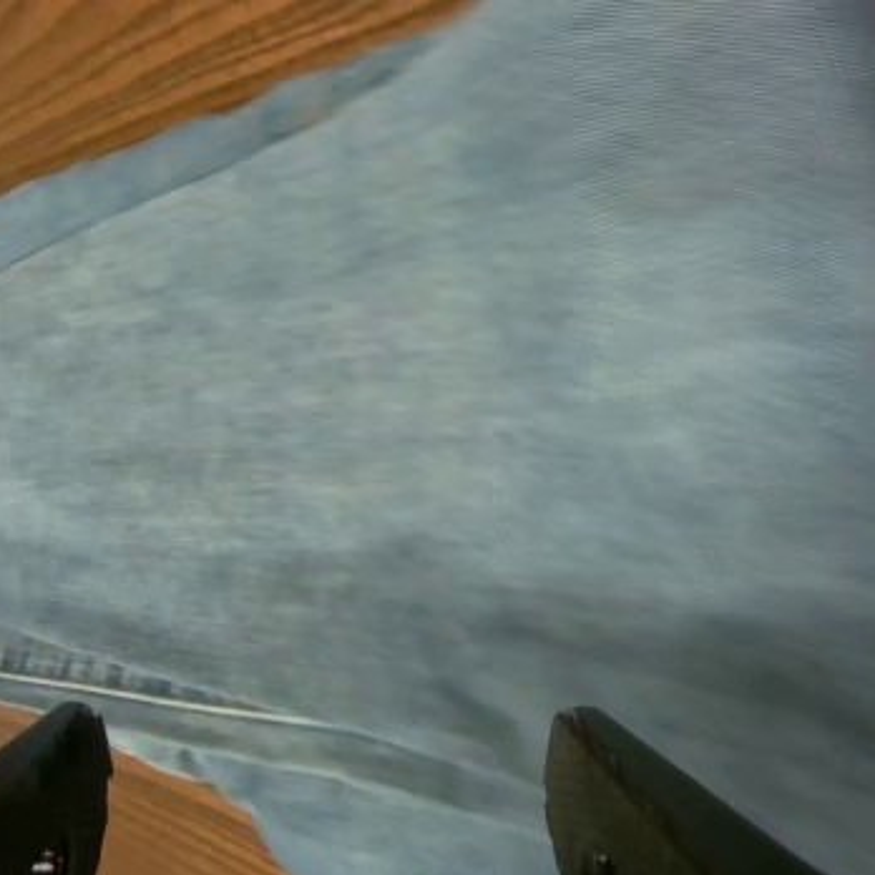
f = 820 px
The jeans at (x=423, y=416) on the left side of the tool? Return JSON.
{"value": false}
